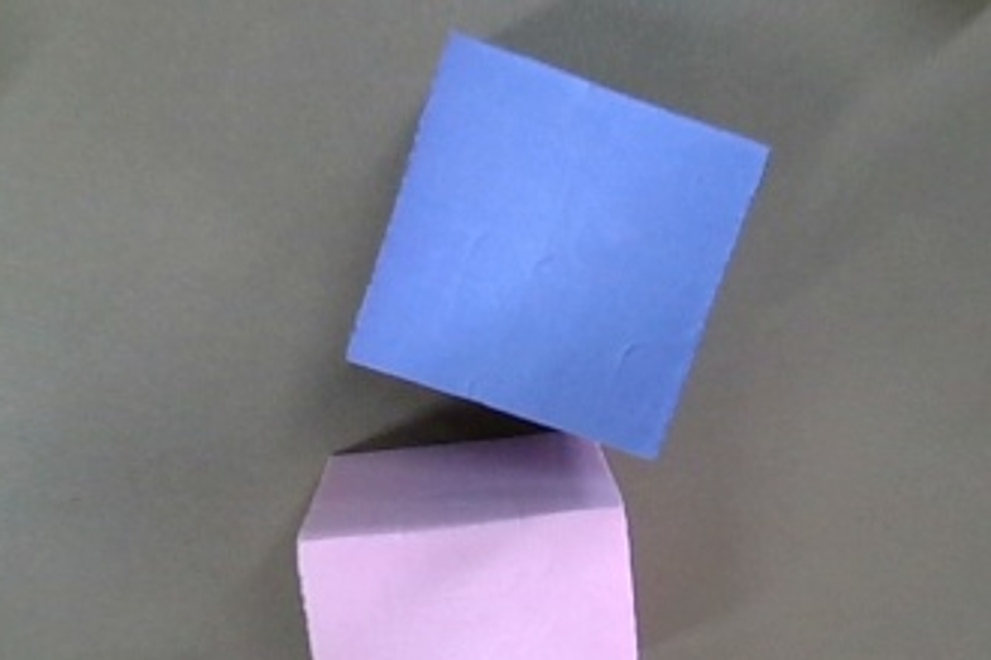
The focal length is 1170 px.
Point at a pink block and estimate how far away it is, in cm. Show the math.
Location: (463, 568)
Edges: (312, 643), (631, 605)
Size in pixels = √((631 − 312)² + (643 − 605)²) = 321 px
True size ≈ 5.8 cm
Depth = focal length × true size ÷ size in pixels = 1170 × 5.8 ÷ 321 = 21.1 cm
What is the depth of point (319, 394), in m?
0.268
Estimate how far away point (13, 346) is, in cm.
26.2
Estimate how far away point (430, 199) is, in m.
0.198
